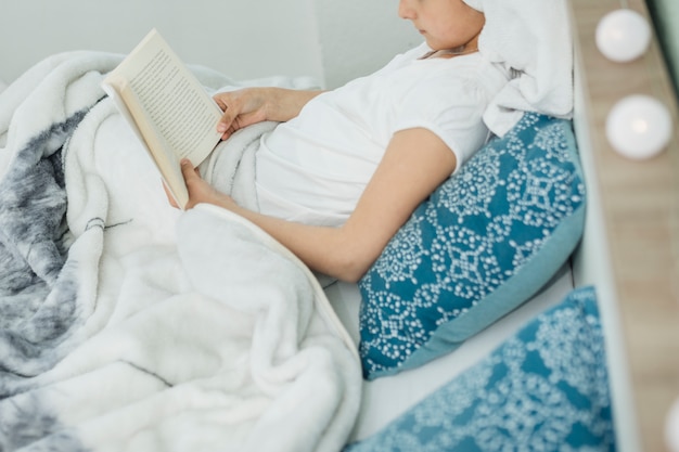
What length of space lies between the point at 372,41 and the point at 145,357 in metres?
1.42

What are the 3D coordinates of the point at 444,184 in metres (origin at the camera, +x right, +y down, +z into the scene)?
(0.16, -0.06, 1.24)

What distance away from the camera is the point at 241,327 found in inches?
50.3

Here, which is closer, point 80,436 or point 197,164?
point 80,436

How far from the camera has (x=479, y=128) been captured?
1.29 m

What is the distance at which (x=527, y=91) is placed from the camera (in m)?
1.21

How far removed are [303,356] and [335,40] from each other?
1.43m

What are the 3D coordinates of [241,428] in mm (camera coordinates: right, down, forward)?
(-130, 270, 1106)

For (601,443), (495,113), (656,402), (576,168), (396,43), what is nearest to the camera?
(656,402)

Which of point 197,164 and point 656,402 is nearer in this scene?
point 656,402

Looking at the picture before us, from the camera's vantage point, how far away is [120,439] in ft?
3.62

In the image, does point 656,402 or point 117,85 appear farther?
point 117,85

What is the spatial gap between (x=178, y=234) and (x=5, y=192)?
0.37 m

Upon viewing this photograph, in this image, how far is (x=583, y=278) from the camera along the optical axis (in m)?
1.09

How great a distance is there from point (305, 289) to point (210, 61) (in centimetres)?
150

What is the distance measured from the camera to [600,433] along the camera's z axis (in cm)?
80

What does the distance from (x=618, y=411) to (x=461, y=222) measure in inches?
17.1

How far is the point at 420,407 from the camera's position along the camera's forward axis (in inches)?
37.1

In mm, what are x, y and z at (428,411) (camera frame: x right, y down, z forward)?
(99, 205, 921)

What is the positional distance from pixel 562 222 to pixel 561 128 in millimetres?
161

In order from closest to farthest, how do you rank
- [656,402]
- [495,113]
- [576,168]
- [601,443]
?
[656,402] < [601,443] < [576,168] < [495,113]

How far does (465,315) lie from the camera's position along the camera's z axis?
1.16 meters

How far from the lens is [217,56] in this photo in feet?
8.45
